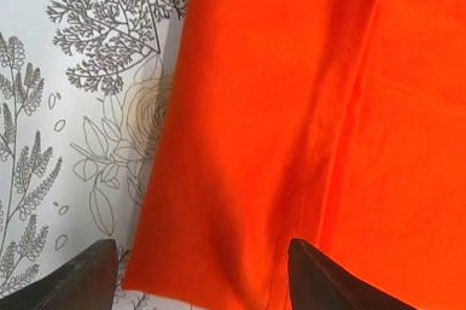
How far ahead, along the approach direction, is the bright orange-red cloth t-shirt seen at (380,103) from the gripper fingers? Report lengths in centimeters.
9.1 cm.
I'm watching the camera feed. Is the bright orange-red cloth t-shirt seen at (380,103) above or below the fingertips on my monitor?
Above.
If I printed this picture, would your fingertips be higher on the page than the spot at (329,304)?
Yes.
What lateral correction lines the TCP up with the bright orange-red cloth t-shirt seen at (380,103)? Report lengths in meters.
0.082 m right.
